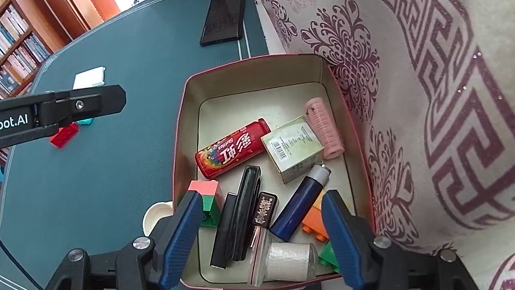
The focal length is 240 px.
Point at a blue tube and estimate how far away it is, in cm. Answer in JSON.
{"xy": [300, 207], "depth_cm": 22.1}
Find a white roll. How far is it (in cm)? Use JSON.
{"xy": [290, 260], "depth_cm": 19.0}
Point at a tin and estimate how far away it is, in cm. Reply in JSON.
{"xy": [184, 116], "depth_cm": 27.0}
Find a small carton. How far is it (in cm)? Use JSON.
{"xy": [294, 148], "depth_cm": 23.2}
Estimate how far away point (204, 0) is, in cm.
48.6
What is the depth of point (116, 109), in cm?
13.9
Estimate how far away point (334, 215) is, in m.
0.096
